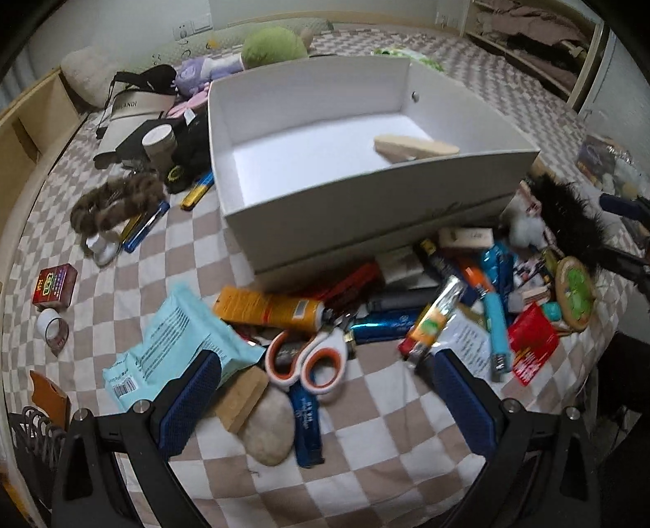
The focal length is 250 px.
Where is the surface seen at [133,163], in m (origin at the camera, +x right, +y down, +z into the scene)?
(-0.335, -0.184, 0.328)

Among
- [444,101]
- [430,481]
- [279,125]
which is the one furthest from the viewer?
[279,125]

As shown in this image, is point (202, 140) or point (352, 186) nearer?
point (352, 186)

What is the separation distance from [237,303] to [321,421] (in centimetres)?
12.3

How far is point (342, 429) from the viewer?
0.167m

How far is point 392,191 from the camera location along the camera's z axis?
16.4 centimetres

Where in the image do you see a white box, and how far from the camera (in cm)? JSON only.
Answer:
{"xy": [368, 211], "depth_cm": 17.5}

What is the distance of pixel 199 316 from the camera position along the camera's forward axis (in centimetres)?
19.1

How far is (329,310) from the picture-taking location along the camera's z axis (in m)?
0.193

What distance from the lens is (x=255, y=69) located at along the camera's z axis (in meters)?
0.250

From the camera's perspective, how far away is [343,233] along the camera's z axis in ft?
0.614

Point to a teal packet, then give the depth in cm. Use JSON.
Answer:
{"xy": [178, 339], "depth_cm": 17.9}

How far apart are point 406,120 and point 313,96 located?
166 millimetres

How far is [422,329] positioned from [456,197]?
12.0 centimetres

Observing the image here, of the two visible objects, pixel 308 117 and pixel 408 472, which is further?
pixel 308 117

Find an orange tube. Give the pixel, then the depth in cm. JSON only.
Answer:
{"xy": [269, 308], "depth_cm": 20.2}

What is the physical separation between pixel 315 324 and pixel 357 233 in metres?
0.077

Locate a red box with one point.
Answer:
[54,285]

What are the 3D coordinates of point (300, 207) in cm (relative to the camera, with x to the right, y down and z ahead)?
(-1.5, -3.3, 14.8)

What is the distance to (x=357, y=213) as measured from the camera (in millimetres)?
172

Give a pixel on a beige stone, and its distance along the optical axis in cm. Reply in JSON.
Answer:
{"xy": [269, 430], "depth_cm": 14.9}

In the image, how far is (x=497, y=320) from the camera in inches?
7.41
